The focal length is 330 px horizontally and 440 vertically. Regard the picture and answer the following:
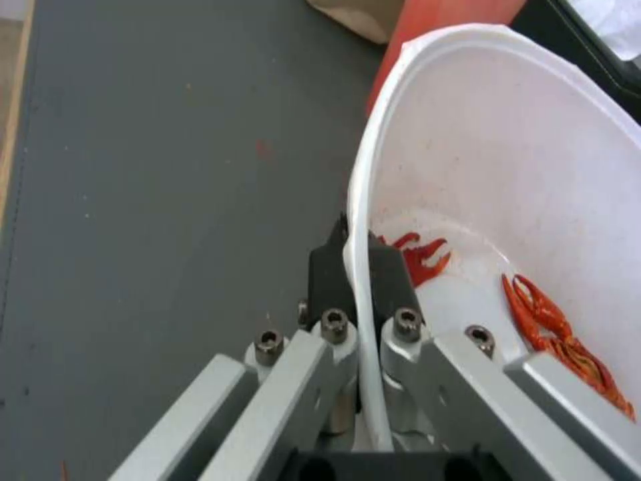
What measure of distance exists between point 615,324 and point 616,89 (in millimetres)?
288

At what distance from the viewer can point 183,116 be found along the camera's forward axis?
0.667 feet

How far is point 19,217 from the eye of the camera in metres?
0.142

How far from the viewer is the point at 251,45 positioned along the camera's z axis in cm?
26.3

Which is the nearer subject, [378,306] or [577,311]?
[378,306]

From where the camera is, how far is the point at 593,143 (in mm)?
171

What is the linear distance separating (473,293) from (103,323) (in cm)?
20.0

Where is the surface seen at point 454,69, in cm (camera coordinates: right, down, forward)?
(6.7, -6.4, 16.1)

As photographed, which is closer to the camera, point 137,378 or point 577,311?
point 137,378

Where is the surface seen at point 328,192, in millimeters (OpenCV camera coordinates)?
(5, -24, 221)

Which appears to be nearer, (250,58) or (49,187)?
(49,187)

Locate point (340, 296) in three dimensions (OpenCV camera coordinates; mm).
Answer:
(6, 14, 104)

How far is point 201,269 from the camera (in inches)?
6.41

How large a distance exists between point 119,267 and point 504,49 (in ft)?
0.664

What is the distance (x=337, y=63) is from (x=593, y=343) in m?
0.247

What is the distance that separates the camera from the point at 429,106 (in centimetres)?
16.8

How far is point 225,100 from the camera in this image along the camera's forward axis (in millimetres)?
223

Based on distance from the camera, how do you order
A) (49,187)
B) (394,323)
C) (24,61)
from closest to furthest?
(394,323), (49,187), (24,61)

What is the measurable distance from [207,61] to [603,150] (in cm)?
24.9

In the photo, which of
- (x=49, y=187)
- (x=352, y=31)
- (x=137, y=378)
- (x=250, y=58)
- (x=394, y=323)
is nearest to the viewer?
(x=394, y=323)

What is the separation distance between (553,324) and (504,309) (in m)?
0.028

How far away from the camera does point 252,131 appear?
0.220 metres

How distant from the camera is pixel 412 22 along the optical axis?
21.8 centimetres
